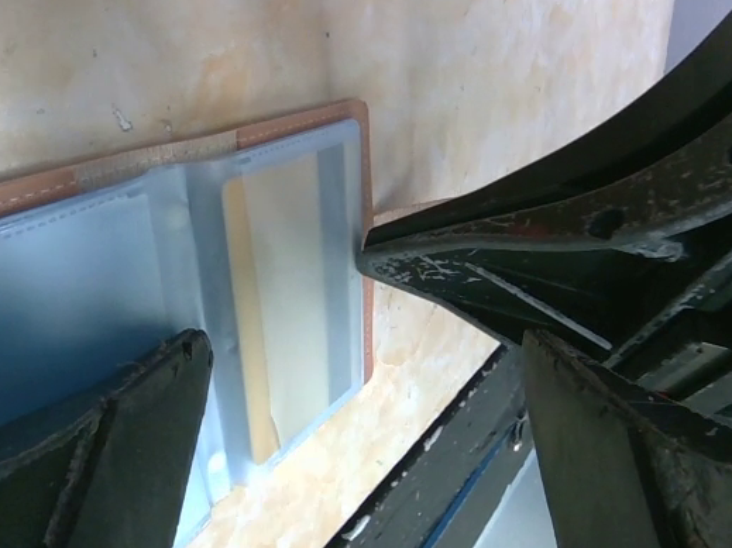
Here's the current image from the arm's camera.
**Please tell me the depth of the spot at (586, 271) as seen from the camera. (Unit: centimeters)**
Approximately 16.5 centimeters.

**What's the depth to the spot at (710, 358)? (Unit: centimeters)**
Approximately 14.6 centimeters.

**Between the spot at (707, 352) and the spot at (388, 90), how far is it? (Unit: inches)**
The distance is about 4.9 inches.

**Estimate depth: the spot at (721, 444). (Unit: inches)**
3.2 inches or so.

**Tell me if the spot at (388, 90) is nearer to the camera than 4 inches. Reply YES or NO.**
NO

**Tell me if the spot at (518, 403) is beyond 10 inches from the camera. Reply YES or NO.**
YES

